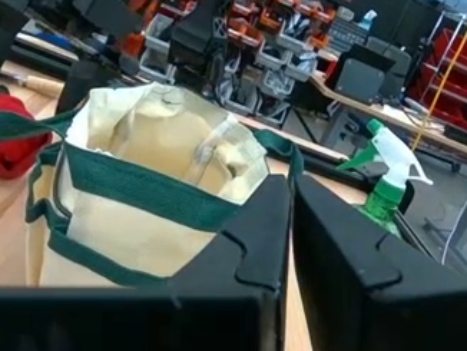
1. Which side of the fingers is the green-and-white plastic spray bottle near (387, 151) on, and how far over?
14.4 cm to the right
2. Horizontal and vertical move so the jaws point at the bag near (98, 239)?
8.5 cm to the left, 9.0 cm down
3. How far must I push the gripper forward so the fingertips line up with the bag near (98, 239)?
10.4 cm
4. How far forward must the end effector still travel before its fingertips draw even with the green-and-white plastic spray bottle near (387, 151)?
35.2 cm
